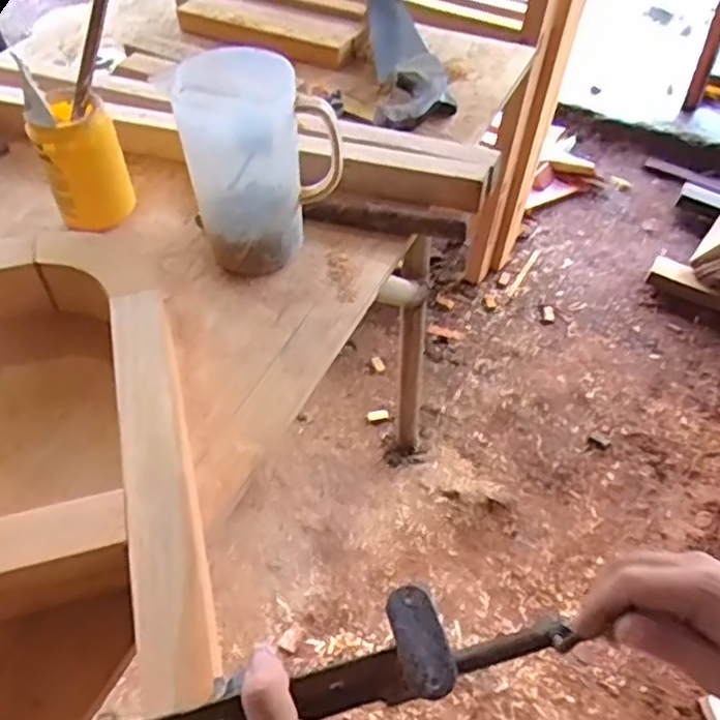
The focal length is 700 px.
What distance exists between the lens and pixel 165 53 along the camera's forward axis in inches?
42.72

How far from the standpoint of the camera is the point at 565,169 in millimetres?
2203

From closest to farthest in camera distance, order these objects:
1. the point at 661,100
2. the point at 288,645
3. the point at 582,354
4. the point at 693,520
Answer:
1. the point at 288,645
2. the point at 693,520
3. the point at 582,354
4. the point at 661,100

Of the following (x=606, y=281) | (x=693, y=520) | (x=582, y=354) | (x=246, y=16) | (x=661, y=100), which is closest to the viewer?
(x=246, y=16)

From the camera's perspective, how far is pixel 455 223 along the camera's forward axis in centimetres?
84.1

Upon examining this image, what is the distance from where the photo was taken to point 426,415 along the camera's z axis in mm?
1650

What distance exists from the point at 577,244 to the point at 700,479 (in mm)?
813

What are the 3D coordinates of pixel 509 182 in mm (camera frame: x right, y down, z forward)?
(414, -491, 1935)

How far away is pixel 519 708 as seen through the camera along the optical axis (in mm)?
1283

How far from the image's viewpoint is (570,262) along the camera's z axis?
2.078 m

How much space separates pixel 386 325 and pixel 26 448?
1303 millimetres

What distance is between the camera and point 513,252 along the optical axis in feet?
6.763

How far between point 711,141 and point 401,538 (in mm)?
1696

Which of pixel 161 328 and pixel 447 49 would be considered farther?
pixel 447 49

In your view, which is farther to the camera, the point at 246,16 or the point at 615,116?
the point at 615,116

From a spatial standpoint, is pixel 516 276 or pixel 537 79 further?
pixel 516 276

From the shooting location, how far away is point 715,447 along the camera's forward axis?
167.2cm

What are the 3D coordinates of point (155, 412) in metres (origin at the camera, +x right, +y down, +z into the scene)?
(-0.174, 0.045, 0.597)

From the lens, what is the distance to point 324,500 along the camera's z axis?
1573 mm

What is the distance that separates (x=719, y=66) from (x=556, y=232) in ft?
2.782

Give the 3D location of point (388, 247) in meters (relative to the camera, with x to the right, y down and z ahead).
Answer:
(0.035, -0.137, 0.850)

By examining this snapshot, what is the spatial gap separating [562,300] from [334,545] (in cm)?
94.0

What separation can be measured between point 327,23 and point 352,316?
23.69 inches
